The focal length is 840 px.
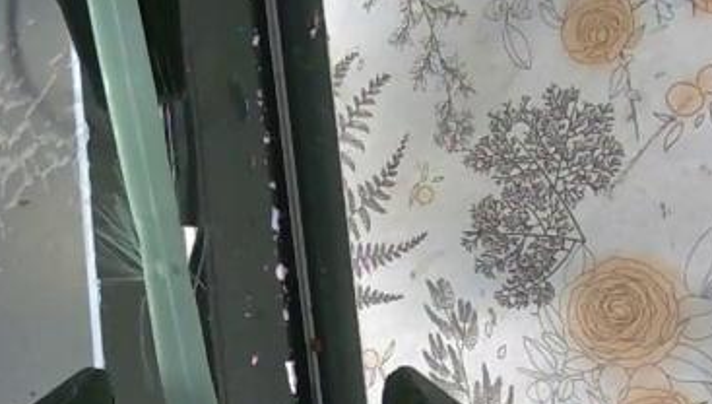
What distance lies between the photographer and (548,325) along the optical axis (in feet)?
1.068

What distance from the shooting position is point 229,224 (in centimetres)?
40.6

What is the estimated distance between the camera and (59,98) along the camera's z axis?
1.565 feet

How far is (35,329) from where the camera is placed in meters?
0.465

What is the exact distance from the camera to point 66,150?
469 mm

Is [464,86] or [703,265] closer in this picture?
[703,265]

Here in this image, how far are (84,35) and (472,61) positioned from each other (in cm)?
20.2

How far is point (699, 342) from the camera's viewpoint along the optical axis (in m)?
0.300

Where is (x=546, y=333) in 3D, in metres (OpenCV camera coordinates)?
(0.071, 0.050, 0.326)

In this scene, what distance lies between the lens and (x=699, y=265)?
0.996 ft

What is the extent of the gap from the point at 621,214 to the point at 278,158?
6.20 inches

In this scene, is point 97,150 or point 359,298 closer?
point 359,298

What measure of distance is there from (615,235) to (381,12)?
0.141 meters

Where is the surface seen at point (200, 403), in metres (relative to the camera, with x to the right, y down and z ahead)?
(-0.028, 0.036, 0.148)

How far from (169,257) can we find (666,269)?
20.9cm

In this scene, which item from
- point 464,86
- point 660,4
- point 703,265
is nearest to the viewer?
point 703,265

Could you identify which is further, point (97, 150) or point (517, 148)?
point (97, 150)

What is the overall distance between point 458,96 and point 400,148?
0.032 m

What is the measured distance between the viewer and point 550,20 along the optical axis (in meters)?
0.342

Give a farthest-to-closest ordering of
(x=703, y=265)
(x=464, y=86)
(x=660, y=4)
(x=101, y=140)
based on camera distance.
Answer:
(x=101, y=140), (x=464, y=86), (x=660, y=4), (x=703, y=265)

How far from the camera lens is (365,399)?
36.2cm

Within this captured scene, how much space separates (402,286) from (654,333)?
0.100 m

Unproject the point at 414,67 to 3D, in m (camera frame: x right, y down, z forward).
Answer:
(0.023, -0.056, 0.369)
